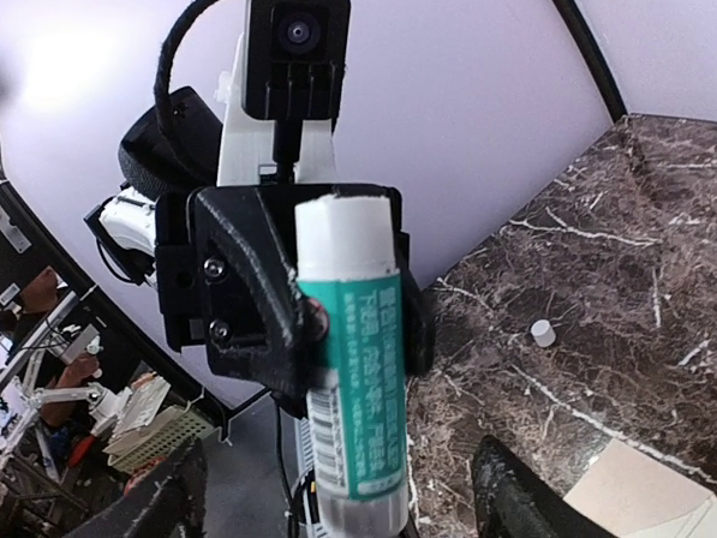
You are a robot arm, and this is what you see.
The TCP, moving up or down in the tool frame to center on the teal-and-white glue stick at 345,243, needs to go 5.3cm up.
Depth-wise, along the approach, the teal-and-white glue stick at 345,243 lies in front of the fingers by 1.3cm.
